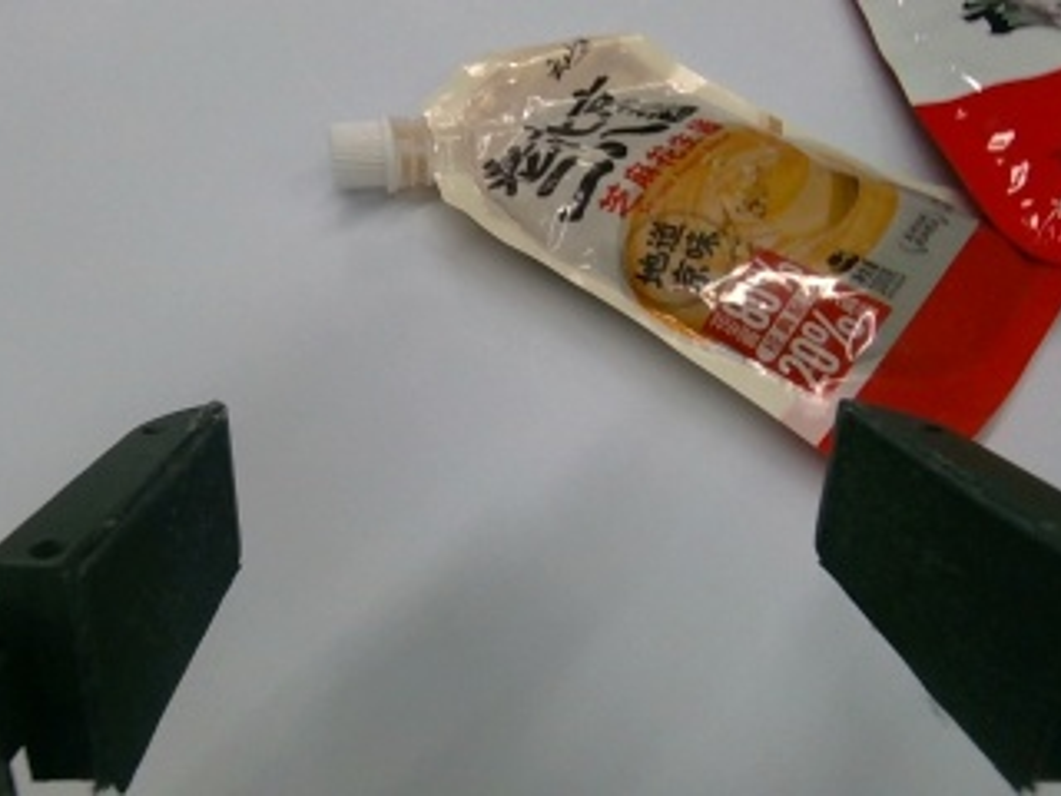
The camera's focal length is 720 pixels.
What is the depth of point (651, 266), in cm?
16.5
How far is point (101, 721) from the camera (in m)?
0.07
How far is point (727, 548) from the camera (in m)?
0.14
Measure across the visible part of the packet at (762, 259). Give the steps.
True span ~ 16.0 cm
Opposite edges: (449, 87), (1007, 394)
Apparent span = sqrt((1007 - 449)**2 + (394 - 87)**2) = 637 px
